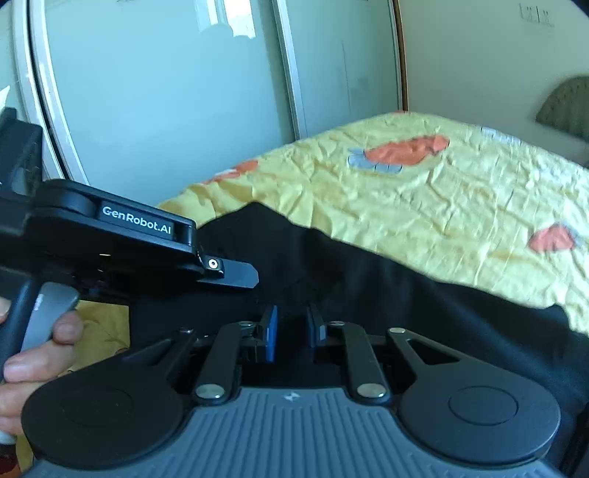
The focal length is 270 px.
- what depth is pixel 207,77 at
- 67.7 centimetres
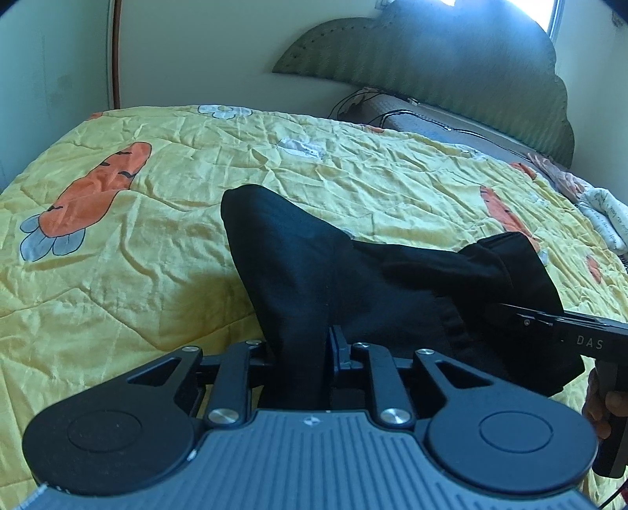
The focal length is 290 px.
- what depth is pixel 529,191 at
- 54.7 centimetres
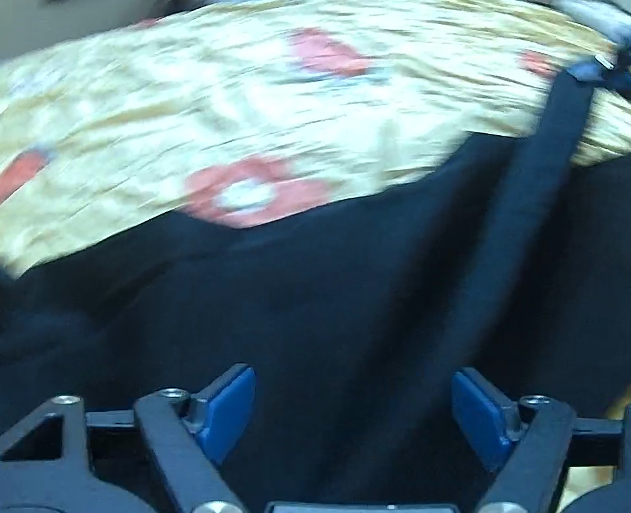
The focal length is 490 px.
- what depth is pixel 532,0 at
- 105.9 centimetres
